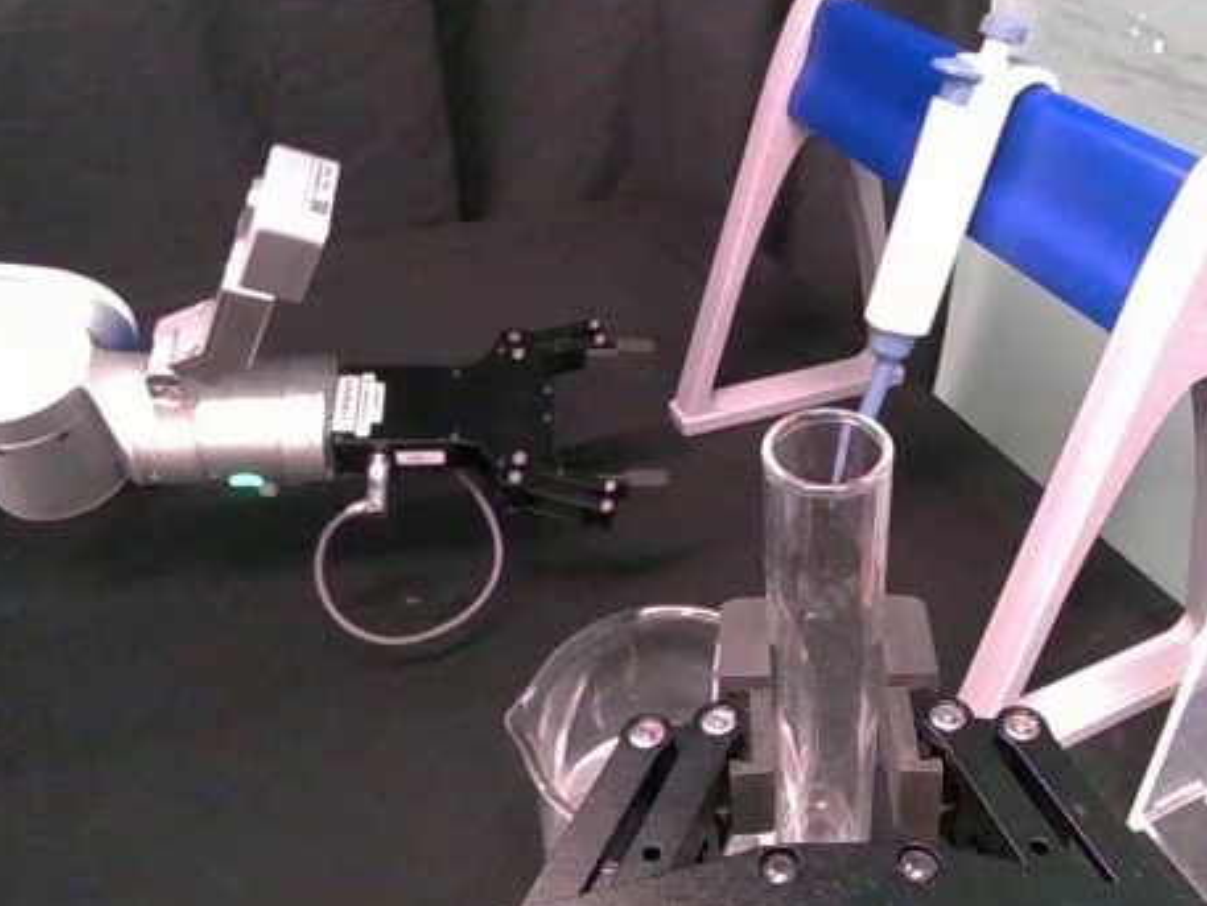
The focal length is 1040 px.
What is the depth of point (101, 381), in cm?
41.7
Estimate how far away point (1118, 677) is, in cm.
48.8
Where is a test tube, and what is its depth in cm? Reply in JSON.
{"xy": [822, 598], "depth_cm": 13.7}
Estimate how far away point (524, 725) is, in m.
0.330
